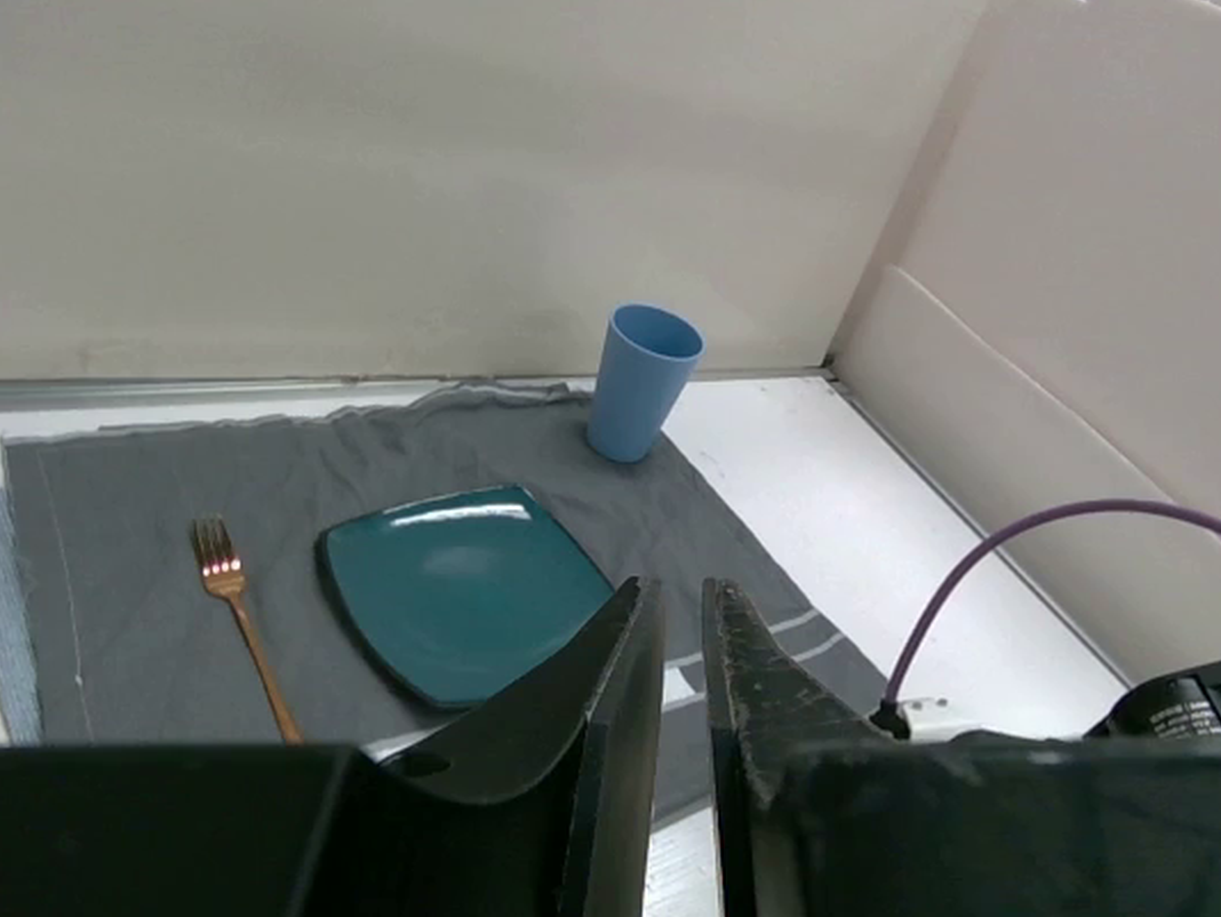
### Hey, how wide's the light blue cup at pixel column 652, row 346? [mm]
71 mm

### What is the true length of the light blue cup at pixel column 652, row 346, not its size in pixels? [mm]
140 mm

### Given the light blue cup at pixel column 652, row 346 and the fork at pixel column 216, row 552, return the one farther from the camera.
the light blue cup

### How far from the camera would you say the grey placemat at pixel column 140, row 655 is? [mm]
511 mm

